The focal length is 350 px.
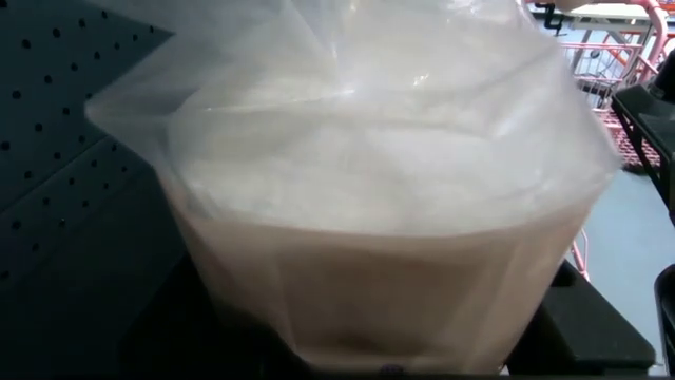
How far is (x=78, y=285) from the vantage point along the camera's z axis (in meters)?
0.277

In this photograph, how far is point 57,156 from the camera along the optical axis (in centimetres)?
29.4

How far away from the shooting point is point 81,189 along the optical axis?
31.4 centimetres

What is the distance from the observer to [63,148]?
0.297 m

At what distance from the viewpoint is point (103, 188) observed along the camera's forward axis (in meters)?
0.336

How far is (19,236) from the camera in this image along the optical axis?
26.3cm

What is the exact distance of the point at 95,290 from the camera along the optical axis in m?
0.279

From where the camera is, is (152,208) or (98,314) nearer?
(98,314)

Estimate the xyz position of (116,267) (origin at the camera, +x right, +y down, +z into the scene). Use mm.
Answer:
(-191, 61, 298)

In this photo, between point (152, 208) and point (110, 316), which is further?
point (152, 208)

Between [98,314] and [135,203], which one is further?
[135,203]

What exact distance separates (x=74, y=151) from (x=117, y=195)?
0.198 ft

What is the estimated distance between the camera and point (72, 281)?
277mm

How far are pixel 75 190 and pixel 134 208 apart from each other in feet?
0.168

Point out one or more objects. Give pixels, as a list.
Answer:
- red wire cart (602, 64)

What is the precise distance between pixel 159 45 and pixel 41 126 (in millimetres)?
166

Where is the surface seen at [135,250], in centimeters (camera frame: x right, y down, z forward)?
(-18.3, 4.9, 31.2)
